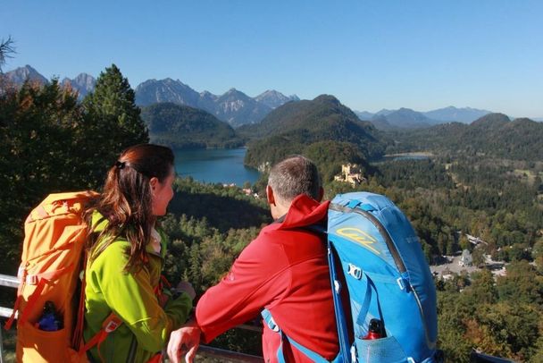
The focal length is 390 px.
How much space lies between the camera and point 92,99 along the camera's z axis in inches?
841

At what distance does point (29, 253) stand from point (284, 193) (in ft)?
3.18

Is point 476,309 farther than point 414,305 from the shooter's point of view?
Yes

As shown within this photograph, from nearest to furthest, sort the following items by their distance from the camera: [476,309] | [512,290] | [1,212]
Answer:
1. [1,212]
2. [476,309]
3. [512,290]

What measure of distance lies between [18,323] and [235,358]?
34.2 inches

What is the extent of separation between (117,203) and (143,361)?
0.63 m

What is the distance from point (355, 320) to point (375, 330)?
0.08 meters

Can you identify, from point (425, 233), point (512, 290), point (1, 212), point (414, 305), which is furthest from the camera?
point (425, 233)

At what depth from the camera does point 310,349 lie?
1.37 m

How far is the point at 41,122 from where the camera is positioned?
11.2 meters

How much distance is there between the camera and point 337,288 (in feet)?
4.30

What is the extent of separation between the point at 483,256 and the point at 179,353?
71.8 meters

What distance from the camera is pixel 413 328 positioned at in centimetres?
119

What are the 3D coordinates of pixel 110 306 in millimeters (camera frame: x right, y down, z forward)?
(-572, 442, 1389)

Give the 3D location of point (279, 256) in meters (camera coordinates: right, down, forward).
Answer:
(0.03, 0.25, 1.33)

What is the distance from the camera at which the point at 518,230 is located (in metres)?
75.6

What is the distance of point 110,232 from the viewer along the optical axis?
142 cm

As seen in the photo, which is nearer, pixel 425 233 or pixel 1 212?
pixel 1 212

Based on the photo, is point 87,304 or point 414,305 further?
point 87,304

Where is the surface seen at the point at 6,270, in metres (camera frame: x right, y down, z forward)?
(-6.54, 2.19, 9.66)

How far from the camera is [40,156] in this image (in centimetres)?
1155

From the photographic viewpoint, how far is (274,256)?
4.35 ft

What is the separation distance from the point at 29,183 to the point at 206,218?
2891 cm
